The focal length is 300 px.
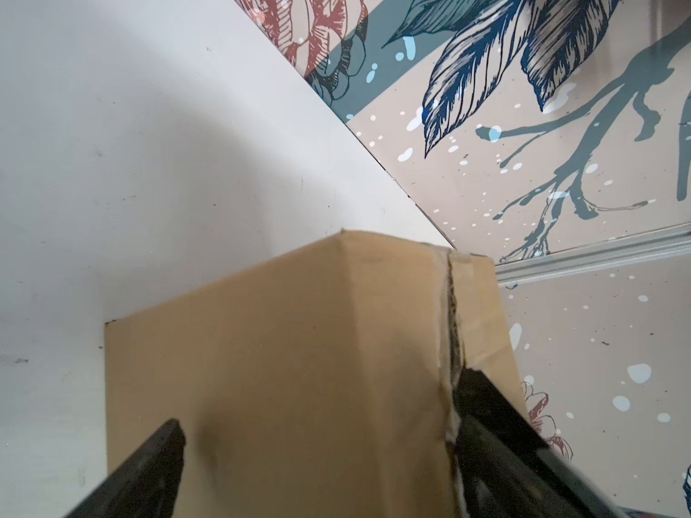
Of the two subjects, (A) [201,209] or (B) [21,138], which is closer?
(B) [21,138]

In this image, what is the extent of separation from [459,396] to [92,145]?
8.72 inches

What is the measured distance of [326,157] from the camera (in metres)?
0.366

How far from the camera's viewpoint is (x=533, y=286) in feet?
2.551

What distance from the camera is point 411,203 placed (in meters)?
0.550

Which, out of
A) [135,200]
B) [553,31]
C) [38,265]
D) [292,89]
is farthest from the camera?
[553,31]

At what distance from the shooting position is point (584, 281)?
719mm

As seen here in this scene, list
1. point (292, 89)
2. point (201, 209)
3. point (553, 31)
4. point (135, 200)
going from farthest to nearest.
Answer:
point (553, 31), point (292, 89), point (201, 209), point (135, 200)

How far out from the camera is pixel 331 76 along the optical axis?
1.338ft

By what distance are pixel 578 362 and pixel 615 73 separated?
1.655 ft

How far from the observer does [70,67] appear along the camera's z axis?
166 mm

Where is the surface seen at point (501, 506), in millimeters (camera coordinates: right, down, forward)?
(37, 56, 78)

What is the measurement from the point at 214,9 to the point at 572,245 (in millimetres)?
789

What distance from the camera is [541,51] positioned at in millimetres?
393

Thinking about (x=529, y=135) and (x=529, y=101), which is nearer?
(x=529, y=101)

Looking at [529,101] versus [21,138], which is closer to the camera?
[21,138]

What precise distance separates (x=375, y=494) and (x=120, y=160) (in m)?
0.212

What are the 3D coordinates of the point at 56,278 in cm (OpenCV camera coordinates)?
(-14.6, 0.9, 14.1)

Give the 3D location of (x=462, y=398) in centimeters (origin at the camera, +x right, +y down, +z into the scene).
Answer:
(3.4, 3.8, 9.3)

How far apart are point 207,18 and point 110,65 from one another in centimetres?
11.8

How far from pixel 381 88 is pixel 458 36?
0.338 ft

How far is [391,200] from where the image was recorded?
1.598ft

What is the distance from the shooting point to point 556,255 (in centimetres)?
74.7
